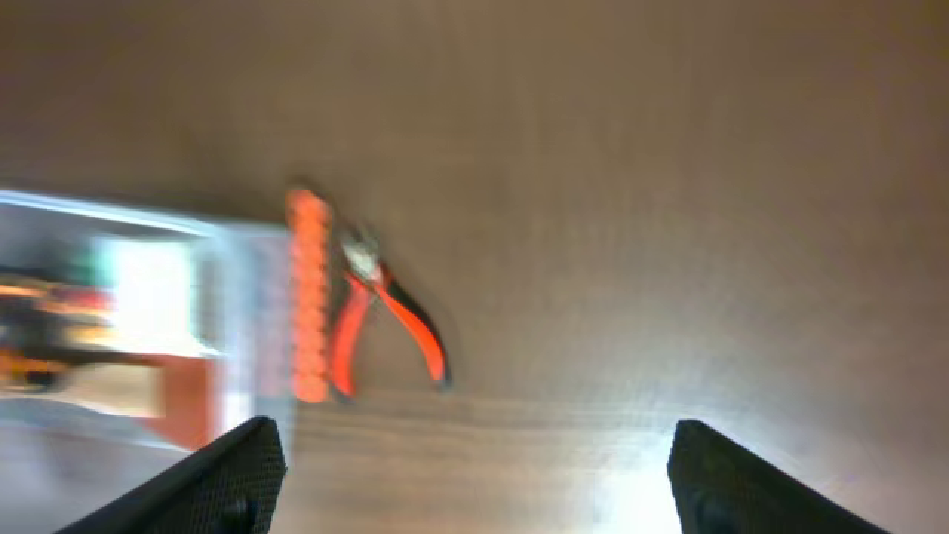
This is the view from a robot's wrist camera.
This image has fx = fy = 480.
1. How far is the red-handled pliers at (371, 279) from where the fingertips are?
8.2 in
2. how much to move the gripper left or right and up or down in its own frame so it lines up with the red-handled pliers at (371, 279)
2.4 in to the left, then 2.3 in down
